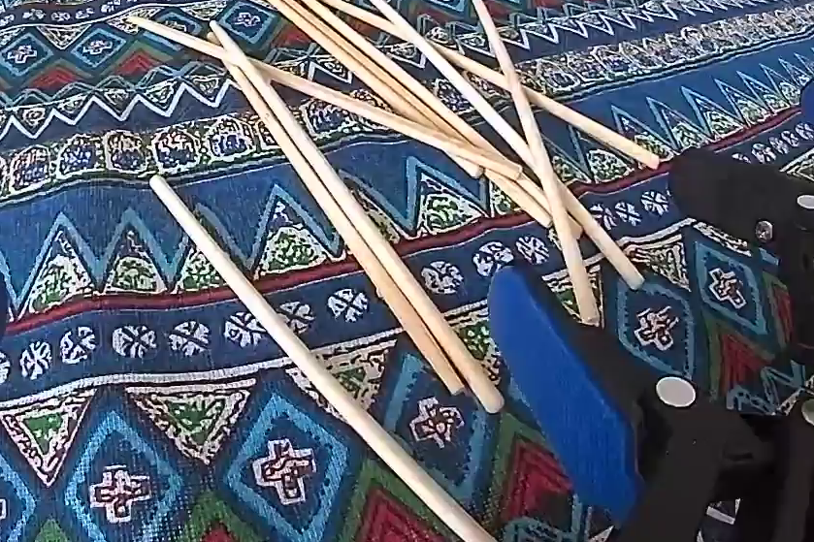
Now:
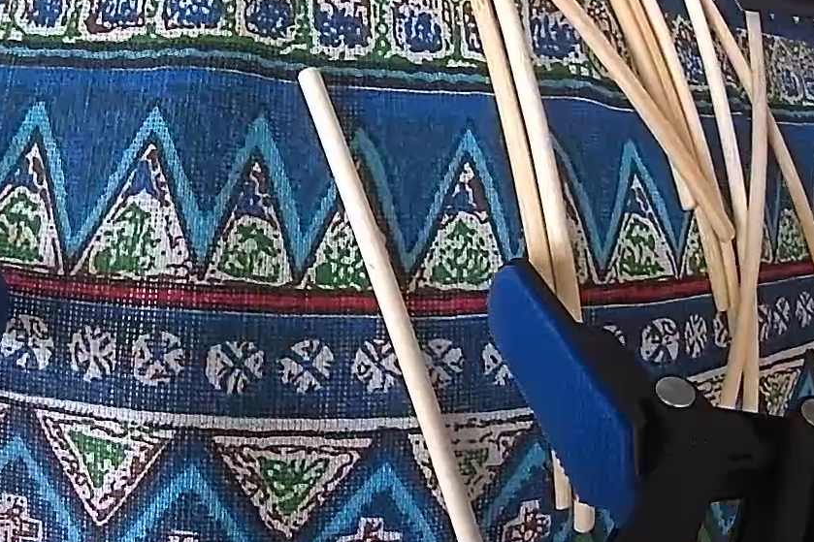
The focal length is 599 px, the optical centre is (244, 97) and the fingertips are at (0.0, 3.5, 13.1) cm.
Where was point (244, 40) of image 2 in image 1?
[112, 172]
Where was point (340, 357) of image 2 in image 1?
[213, 329]
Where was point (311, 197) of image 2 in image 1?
[171, 243]
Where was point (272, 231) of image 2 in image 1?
[147, 264]
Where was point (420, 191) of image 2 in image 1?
[247, 224]
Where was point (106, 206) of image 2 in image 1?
[36, 272]
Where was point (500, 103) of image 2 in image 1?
[293, 163]
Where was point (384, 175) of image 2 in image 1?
[220, 222]
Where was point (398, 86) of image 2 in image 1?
[220, 176]
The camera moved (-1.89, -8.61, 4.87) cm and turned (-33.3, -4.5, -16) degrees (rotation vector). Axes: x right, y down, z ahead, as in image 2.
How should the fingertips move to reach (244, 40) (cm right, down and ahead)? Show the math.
Match in image 1: (112, 172)
Lens distortion: small
Without the rotation = (112, 172) rotated by (33.3, 4.5, 16) degrees = (184, -230)
Parallax in y = -230 - 40 = -270 px
Pixels from centre = -230 - 97 = -327 px
Depth = (focal length × move down - pixels from centre × move ahead) / parallax = (599 × (-8.61) - (-327) × 4.87) / (-270) = (-5157.39 - (-1592.49)) / (-270) = -3564.9 / (-270) = 13.2 cm
Right of the camera = (x - centre x) × depth / focal length = (244 - 244) × 13.2 / 599 = 0.0 cm
Down from the camera = (y - centre y) × depth / focal length = (40 - 97) × 13.2 / 599 = -1.3 cm
Offset = (right, down, depth) - fingertips = (0.0, -1.3, 13.2) - (0.0, 3.5, 13.1) = (0.0, -4.8, 0.1) cm
Between the fingers? no
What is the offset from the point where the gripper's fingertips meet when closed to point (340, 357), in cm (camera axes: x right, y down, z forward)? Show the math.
Match in image 1: (213, 329)
Lens distortion: noticeable, but triangulation still works here
Without the rotation = (213, 329) rotated by (33.3, 4.5, 16) degrees = (250, -38)
Parallax in y = -38 - 357 = -395 px
Pixels from centre = -38 - 97 = -135 px
Depth = (focal length × move down - pixels from centre × move ahead) / parallax = (599 × (-8.61) - (-135) × 4.87) / (-395) = (-5157.39 - (-657.45)) / (-395) = -4499.94 / (-395) = 11.4 cm
Right of the camera ≈ 2.0 cm
Down from the camera ≈ 5.4 cm
Offset = (right, down, depth) - fingertips = (2.0, 5.4, 11.4) - (0.0, 3.5, 13.1) = (2.0, 1.9, -1.7) cm
Between the fingers? maybe
